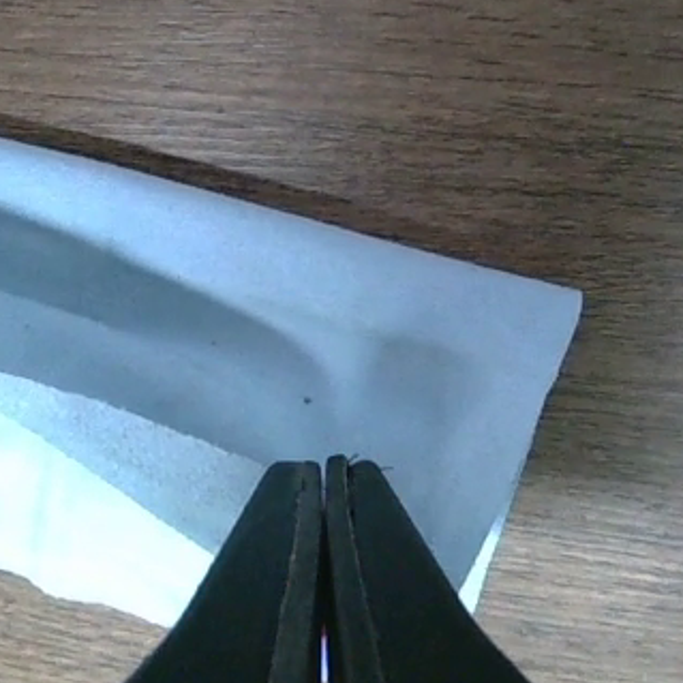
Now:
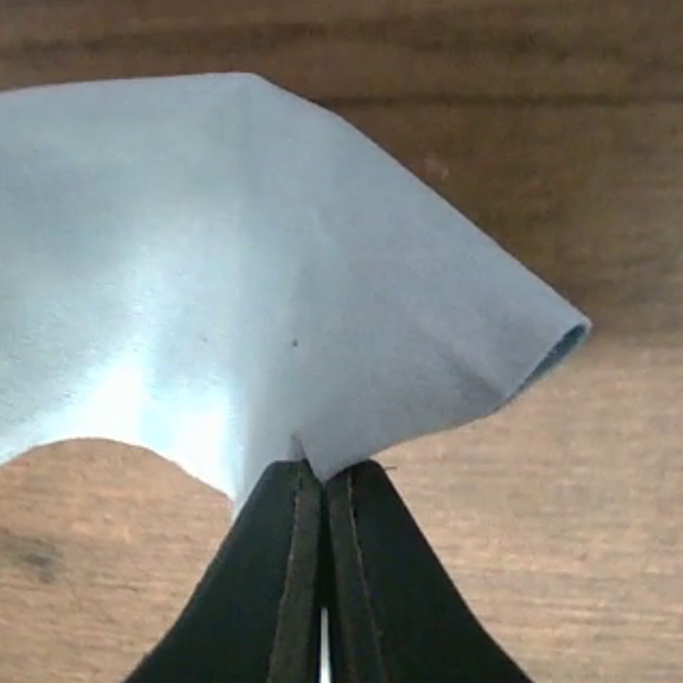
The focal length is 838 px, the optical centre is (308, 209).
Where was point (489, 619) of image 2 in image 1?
[523, 580]
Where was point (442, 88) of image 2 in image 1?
out of view
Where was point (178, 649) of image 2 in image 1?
on the gripper
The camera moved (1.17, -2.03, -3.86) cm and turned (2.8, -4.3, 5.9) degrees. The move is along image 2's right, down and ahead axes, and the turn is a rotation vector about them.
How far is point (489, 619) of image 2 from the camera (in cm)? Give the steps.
Match in image 1: (523, 580)
Lens distortion: small
Corrected for the turn = (523, 580) rotated by (-2.8, 4.3, -5.9) degrees = (639, 611)
Shift in x = 639 - 489 = 150 px
Pixels from centre = 639 - 308 = 331 px
Depth = (focal length × move right - pixels from centre × move ahead) / shift = (838 × 1.17 - 331 × (-3.86)) / 150 = (980.46 - (-1277.66)) / 150 = 2258.12 / 150 = 15.1 cm
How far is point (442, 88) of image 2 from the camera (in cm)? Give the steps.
Match in image 1: out of view, so can't triangulate
Depth ≈ 13.5 cm
